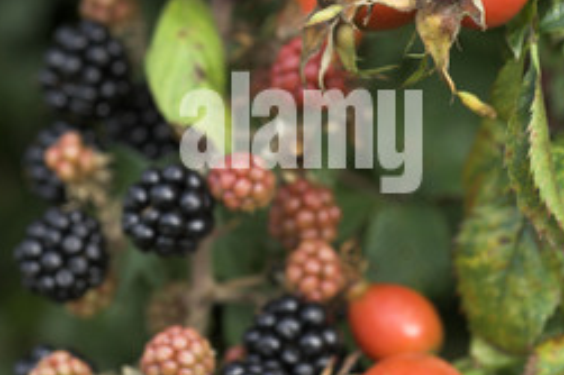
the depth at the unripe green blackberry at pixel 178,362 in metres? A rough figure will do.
0.28 metres
